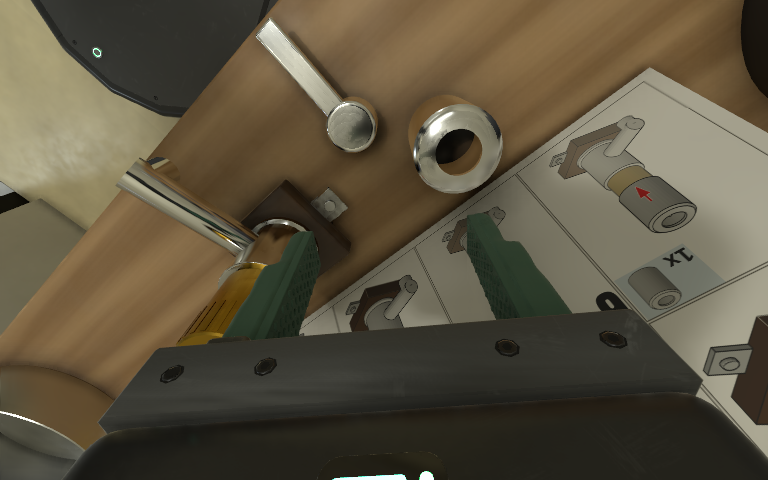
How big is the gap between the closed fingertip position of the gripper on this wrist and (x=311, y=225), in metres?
0.129

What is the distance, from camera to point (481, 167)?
0.205m

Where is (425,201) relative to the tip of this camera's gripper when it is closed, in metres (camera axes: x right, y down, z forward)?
(0.032, -0.033, 0.122)

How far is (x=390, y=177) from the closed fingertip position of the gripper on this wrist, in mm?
124

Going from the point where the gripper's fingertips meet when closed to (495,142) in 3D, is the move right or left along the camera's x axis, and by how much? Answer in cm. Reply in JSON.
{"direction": "right", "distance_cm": 6.3}

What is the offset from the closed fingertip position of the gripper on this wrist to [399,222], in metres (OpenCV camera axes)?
(0.010, -0.016, 0.131)

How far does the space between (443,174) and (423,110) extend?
0.168ft

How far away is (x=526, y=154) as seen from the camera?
266mm

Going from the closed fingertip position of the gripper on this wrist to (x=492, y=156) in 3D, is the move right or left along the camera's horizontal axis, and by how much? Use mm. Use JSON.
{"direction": "right", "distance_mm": 62}

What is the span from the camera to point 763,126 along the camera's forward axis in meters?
0.254

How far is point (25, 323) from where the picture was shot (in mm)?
356

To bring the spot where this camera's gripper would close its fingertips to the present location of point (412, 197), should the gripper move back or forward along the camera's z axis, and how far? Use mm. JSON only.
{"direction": "forward", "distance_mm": 120}

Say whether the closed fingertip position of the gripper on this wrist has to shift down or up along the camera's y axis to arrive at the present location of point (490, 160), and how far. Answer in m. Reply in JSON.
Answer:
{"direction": "up", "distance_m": 0.049}

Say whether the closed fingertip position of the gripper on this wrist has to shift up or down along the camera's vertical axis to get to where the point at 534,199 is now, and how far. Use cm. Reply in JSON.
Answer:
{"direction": "up", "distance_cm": 3.0}

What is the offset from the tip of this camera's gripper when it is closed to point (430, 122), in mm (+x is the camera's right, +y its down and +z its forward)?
(24, -68, 31)

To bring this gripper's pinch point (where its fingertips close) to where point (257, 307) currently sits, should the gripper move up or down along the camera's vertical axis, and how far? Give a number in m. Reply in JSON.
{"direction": "down", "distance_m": 0.022}

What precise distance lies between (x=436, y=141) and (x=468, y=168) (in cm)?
5.2

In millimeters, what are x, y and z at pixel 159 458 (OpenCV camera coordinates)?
(-37, 36, 55)

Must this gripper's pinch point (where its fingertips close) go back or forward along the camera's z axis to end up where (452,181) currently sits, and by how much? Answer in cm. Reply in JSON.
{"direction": "forward", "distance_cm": 4.6}
